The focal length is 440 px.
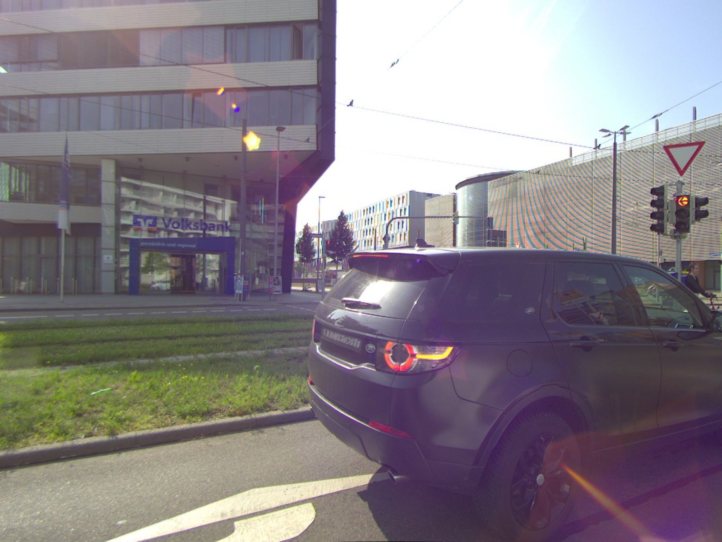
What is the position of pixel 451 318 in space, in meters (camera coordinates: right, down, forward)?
(0.47, 0.24, 2.25)

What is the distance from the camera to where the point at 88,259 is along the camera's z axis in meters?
32.0

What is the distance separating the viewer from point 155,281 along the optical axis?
105ft

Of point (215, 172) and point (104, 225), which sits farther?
point (215, 172)

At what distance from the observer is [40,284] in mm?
28285

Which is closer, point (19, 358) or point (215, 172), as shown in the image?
point (19, 358)

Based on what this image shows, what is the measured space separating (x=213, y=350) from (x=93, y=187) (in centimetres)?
2841

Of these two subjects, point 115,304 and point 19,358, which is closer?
point 19,358

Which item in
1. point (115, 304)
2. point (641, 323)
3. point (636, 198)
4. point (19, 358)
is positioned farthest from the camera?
point (636, 198)

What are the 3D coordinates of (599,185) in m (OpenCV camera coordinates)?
(40.72, -13.96, 73.36)

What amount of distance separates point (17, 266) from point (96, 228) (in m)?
6.36

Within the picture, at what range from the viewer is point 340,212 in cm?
3793

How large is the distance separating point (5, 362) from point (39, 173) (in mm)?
29017

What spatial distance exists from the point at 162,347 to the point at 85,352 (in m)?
1.09

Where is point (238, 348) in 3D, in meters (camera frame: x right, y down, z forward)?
(-2.18, 1.34, 8.17)

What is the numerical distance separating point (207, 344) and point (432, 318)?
22.4 feet

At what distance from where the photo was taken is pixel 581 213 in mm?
76266

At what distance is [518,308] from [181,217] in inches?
1311

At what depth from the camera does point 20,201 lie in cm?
2991

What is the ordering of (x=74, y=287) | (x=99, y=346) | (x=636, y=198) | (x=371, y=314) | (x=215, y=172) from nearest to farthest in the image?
(x=371, y=314) → (x=99, y=346) → (x=74, y=287) → (x=215, y=172) → (x=636, y=198)

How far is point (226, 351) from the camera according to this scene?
782cm

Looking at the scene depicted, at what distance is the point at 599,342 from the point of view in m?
2.73

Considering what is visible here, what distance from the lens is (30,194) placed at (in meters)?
33.4
